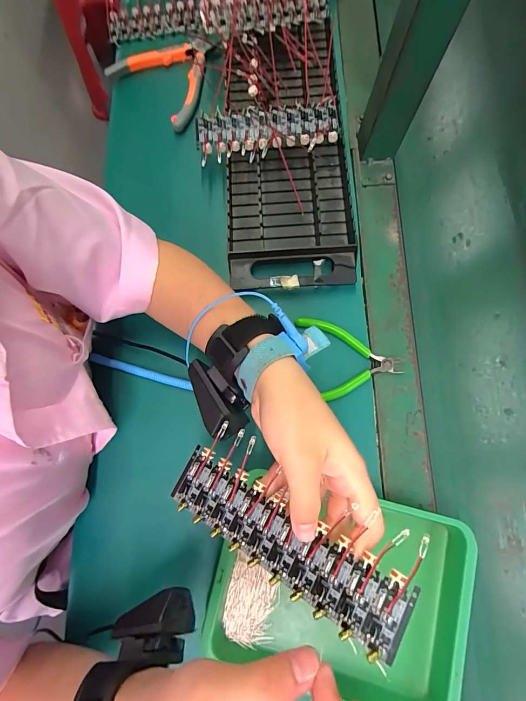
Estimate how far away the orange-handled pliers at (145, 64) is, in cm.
44.7
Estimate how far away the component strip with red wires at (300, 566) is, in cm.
21.5
